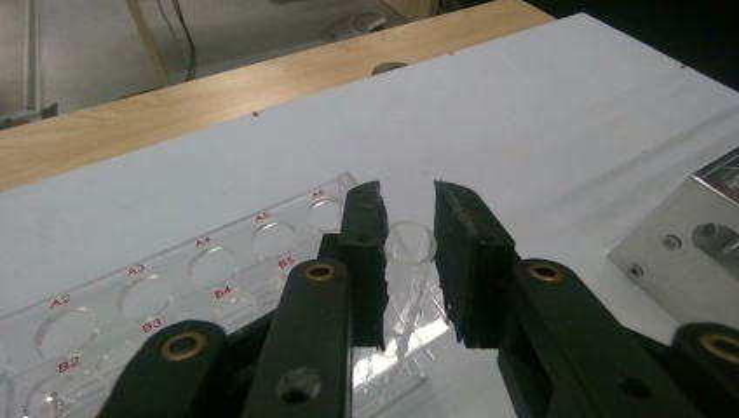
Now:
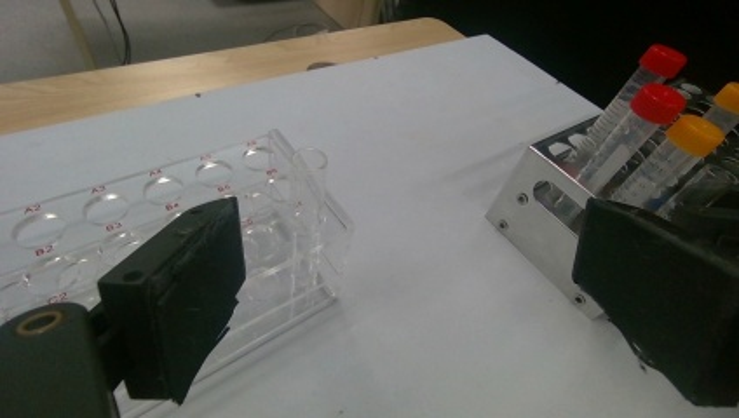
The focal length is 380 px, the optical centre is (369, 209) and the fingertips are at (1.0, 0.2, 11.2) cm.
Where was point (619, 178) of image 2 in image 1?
out of view
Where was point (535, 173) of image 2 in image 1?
[699, 212]
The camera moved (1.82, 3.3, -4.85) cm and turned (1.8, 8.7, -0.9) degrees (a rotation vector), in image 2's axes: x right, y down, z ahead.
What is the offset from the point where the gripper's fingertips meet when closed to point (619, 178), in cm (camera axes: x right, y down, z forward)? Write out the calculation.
Match in image 1: out of view, so can't triangulate
Estimated depth ~ 22.5 cm
Right of the camera ~ 15.0 cm
Down from the camera ~ -1.8 cm
Offset = (right, down, depth) - fingertips = (15.0, -1.8, 22.5) - (1.0, 0.2, 11.2) = (14.0, -2.0, 11.3) cm
Between the fingers? no
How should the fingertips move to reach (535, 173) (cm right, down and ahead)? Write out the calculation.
Match in image 1: (699, 212)
Lens distortion: small
With the camera's turn undone = (699, 212) rotated by (-1.8, -8.7, 0.9) degrees = (609, 227)
Shift in x = 609 - 535 = 74 px
Pixels from centre = 609 - 369 = 240 px
Depth = (focal length * move right - pixels from centre * move ahead) / shift = (380 * 1.82 - 240 * (-4.85)) / 74 = (691.6 - (-1164)) / 74 = 1855.6 / 74 = 25.1 cm
Right of the camera = (x - centre x) * depth / focal length = (535 - 369) * 25.1 / 380 = 11.0 cm
Down from the camera = (y - centre y) * depth / focal length = (173 - 209) * 25.1 / 380 = -2.4 cm
Offset = (right, down, depth) - fingertips = (11.0, -2.4, 25.1) - (1.0, 0.2, 11.2) = (10.0, -2.6, 13.9) cm
Between the fingers? no
